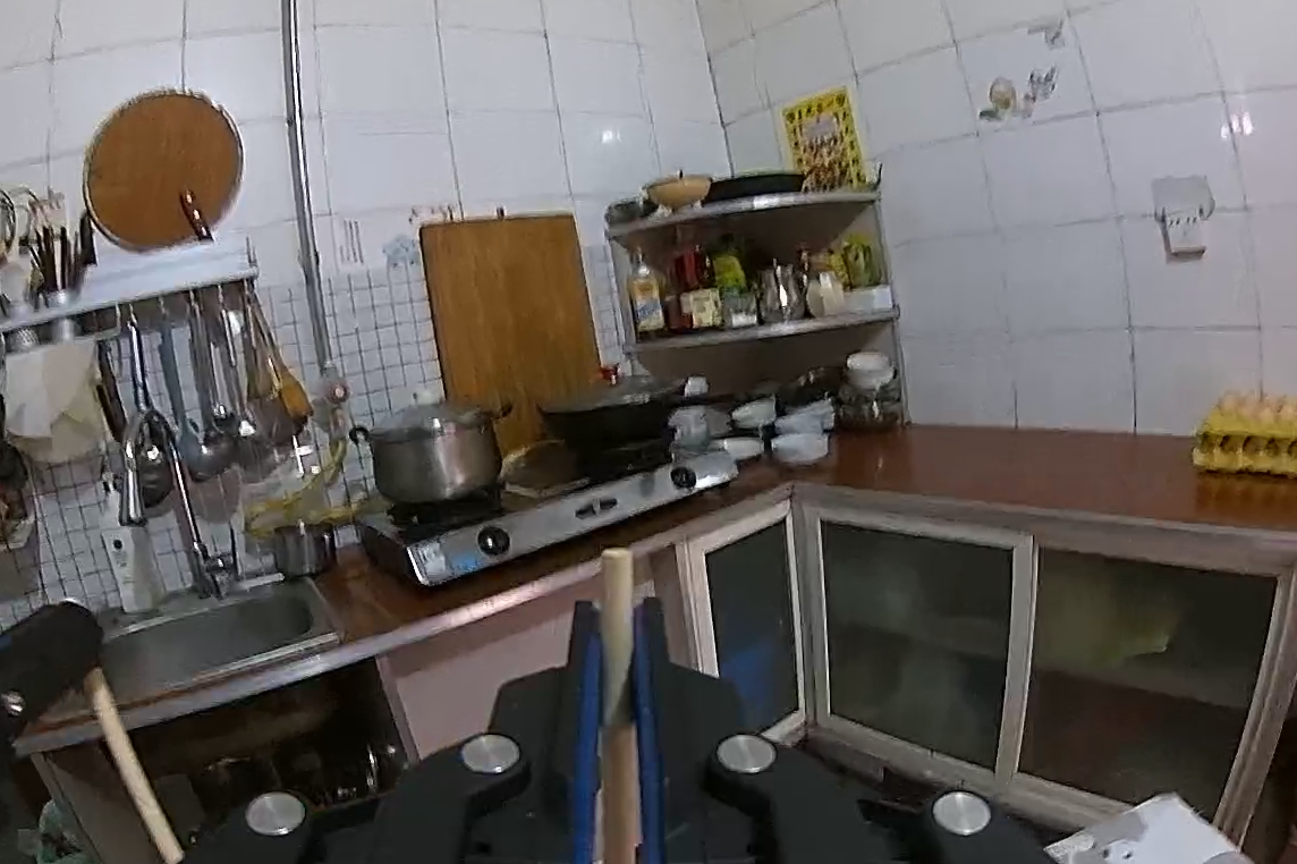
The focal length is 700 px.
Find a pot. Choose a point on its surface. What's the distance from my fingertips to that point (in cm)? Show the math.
Where the fingertips would meet: at (618, 629), depth ≈ 12.9 cm
Pot: at (437, 451), depth ≈ 121.7 cm
Ahead = object depth − fingertip depth = 121.7 − 12.9 = 108.8 cm
Right of the fingertips ≈ -31.3 cm
Down from the fingertips ≈ -0.9 cm
Straight-line distance = √(ahead² + right² + down²) = √(108.8² + (-31.3)² + (-0.9)²) = 113.2 cm
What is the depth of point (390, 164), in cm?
151.7
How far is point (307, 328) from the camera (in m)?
1.426
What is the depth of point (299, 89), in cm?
135.5
